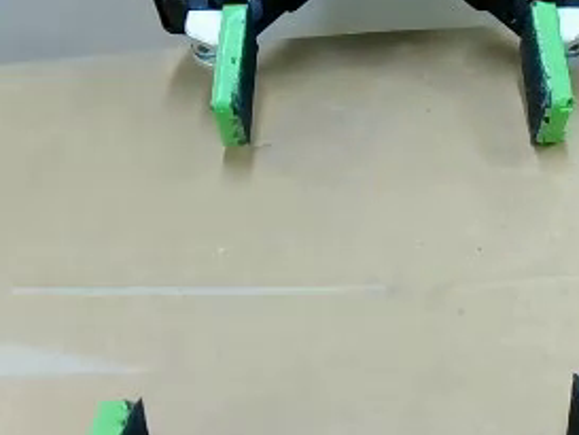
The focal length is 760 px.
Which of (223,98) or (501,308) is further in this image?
(223,98)

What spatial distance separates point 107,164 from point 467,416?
0.429ft

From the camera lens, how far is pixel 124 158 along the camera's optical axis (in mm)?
228

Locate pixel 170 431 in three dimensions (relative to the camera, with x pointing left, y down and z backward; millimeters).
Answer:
(25, 45, -155)

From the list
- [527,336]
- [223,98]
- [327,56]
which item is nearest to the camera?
[527,336]

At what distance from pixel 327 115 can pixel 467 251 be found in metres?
0.073

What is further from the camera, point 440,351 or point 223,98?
point 223,98

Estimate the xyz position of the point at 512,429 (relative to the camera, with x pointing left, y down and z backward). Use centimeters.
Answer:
(-4.4, 4.2, -14.4)

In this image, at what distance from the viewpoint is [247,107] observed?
0.728 feet

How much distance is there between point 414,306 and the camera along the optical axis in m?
0.170

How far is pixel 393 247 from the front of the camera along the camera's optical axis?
184 mm

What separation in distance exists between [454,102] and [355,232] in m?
0.067

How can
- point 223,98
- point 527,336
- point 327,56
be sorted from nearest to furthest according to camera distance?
point 527,336
point 223,98
point 327,56

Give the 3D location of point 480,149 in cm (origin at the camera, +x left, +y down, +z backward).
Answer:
(-5.5, -1.9, -21.4)

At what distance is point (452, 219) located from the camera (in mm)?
188

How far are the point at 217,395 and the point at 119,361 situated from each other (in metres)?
0.026

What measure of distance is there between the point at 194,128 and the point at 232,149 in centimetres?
1.8

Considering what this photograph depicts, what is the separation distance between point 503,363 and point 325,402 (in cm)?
3.8

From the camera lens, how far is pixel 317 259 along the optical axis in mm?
185

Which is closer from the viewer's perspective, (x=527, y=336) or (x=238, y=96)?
(x=527, y=336)

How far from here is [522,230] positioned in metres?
0.183

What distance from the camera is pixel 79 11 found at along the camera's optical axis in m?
0.539

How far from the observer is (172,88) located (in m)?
0.254
